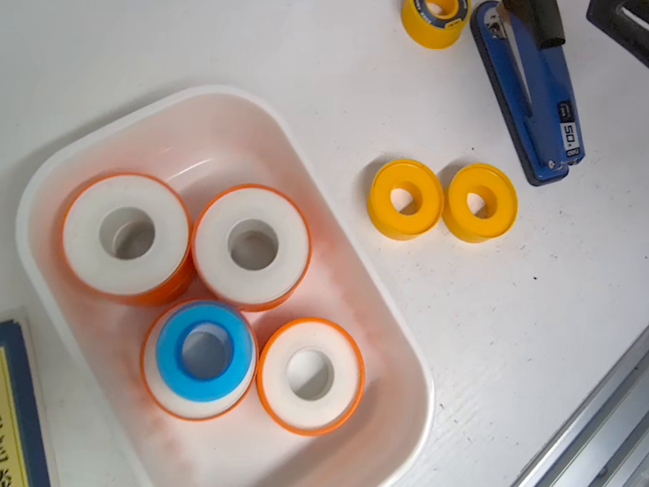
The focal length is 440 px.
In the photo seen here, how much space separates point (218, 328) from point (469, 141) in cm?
24.6

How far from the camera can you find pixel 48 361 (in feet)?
0.922

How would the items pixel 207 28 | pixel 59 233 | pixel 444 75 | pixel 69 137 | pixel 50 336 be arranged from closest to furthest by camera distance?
1. pixel 59 233
2. pixel 50 336
3. pixel 69 137
4. pixel 207 28
5. pixel 444 75

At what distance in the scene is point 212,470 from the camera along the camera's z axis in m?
0.279

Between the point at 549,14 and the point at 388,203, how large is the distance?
179 mm

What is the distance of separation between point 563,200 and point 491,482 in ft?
0.719

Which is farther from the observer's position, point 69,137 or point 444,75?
point 444,75

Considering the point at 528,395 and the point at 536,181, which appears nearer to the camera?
the point at 528,395

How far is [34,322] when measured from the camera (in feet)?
0.935

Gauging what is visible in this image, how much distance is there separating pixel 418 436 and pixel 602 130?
0.310m

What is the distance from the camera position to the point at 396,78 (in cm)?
37.0

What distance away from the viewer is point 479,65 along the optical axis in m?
0.386

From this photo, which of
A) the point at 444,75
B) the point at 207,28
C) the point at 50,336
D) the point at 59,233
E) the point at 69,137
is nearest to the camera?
the point at 59,233

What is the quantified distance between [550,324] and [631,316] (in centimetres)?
7.5

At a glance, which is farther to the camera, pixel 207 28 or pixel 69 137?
pixel 207 28

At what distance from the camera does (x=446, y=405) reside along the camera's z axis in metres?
0.314

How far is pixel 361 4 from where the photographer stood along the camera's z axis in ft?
1.250

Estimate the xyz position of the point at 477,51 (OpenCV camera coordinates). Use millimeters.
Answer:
(133, -154, 389)

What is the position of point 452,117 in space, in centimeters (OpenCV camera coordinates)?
(10.6, -9.6, 36.9)

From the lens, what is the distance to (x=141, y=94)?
0.333 meters

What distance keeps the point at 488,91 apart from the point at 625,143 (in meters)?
0.133

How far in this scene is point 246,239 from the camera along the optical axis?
10.99 inches

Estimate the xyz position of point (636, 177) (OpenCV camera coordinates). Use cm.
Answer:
(27.4, -5.3, 38.6)
